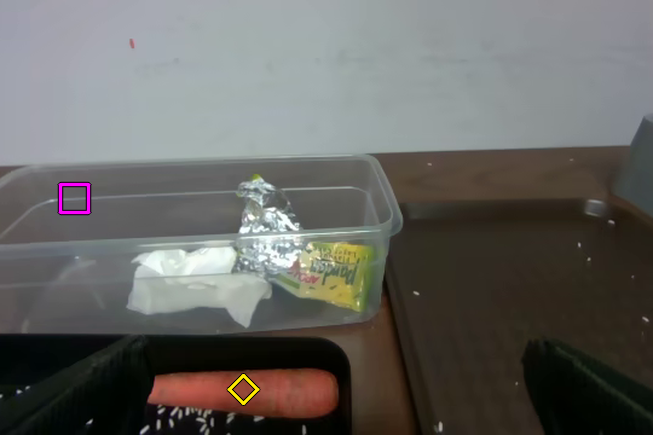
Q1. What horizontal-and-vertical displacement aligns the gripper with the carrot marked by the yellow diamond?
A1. Jog 2.4 in left and 5.2 in down.

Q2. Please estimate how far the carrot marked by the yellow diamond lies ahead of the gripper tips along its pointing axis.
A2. Around 4.0 in to go.

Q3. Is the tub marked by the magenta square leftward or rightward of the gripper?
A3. It's left for the tub marked by the magenta square.

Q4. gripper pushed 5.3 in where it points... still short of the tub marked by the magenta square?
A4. yes

